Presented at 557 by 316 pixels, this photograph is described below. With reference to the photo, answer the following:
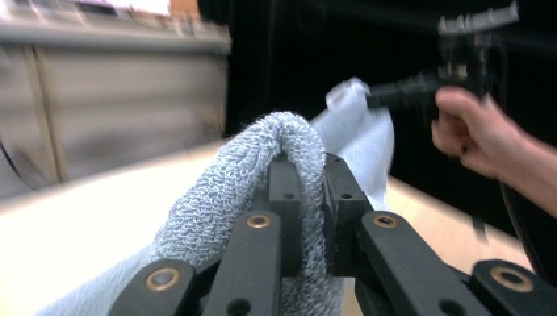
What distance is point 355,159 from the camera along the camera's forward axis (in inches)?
9.89

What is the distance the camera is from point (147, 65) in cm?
153.1

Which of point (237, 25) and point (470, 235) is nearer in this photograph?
point (470, 235)

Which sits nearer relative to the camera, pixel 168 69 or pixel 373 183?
pixel 373 183

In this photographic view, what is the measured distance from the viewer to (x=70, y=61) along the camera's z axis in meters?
1.233

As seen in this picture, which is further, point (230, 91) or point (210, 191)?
point (230, 91)

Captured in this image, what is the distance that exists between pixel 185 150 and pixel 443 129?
191.2 centimetres

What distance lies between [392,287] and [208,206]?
59mm

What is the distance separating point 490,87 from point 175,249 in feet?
1.255

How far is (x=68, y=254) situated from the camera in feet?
1.098

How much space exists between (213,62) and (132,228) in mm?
1699

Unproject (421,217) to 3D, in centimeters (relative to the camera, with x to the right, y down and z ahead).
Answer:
(27.9, 11.7, 55.7)

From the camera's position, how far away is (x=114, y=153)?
166.5 cm

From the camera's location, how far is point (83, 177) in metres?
1.535

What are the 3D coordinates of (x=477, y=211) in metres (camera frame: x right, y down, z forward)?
(0.720, 0.192, 1.025)

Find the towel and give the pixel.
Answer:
(263, 178)

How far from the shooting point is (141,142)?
176.5cm

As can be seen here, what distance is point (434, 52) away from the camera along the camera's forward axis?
0.997 meters
